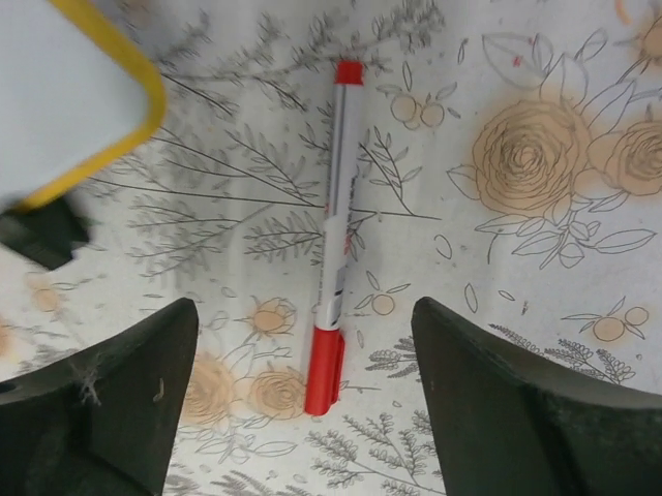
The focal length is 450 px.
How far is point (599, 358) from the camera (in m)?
0.180
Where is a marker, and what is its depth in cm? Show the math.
Pixel: (328, 346)
Edges: (321, 414), (354, 61)
Size in the image = sqrt((354 - 321)**2 + (414 - 61)**2) = 355 px
Physical size ~ 14.3 cm
Depth = focal length * physical size / size in the image = 450 * 14.3 / 355 = 18.1 cm
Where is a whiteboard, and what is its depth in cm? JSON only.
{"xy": [1, 98], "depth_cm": 12.1}
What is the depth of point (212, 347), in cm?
20.0
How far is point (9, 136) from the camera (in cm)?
13.3
